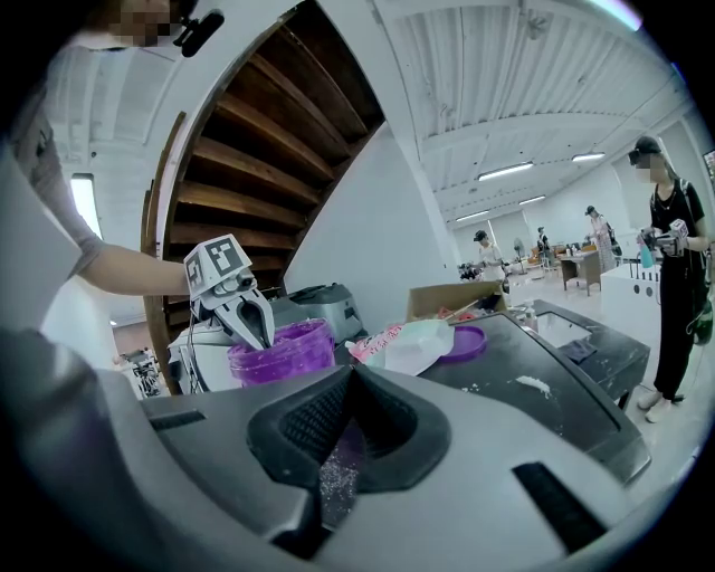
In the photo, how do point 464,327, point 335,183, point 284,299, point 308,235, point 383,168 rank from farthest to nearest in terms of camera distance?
point 308,235
point 335,183
point 383,168
point 284,299
point 464,327

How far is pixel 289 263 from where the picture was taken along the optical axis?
185.1cm

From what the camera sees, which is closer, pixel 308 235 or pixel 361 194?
pixel 361 194

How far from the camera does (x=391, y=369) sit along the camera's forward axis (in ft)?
0.964

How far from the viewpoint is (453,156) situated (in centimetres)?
214.7

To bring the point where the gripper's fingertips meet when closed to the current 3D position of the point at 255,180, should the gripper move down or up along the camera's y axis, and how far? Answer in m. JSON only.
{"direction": "up", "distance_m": 0.771}

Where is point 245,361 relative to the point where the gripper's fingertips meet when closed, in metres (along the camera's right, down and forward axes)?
(-0.131, 0.042, 0.065)

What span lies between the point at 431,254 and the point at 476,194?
3505 mm

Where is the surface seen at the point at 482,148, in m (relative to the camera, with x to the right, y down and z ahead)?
(1.956, -2.159, 1.886)

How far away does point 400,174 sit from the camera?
135.1 centimetres

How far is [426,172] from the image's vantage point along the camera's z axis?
2.537 metres

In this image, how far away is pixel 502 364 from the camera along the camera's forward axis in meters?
0.231

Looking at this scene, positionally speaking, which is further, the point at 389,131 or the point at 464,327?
the point at 389,131

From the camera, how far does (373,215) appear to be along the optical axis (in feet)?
4.802

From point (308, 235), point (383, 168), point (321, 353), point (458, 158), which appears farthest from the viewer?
point (458, 158)

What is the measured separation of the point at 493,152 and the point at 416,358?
361.4 cm

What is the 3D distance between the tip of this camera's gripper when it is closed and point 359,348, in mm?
366

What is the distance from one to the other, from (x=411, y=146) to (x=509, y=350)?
2.211m

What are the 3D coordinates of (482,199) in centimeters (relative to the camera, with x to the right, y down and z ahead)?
(310.2, -212.4, 344.3)

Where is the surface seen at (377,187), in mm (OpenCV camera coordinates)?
(165, -886, 1422)

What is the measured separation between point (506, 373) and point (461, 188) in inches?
167.60

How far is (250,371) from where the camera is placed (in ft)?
0.561

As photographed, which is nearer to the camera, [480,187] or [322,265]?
[322,265]

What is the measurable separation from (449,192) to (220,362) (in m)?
4.436

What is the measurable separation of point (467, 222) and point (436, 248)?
10.943ft

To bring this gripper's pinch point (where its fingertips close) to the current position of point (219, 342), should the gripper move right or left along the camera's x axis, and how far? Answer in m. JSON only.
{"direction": "left", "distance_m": 0.428}

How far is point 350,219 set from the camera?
153.6 centimetres
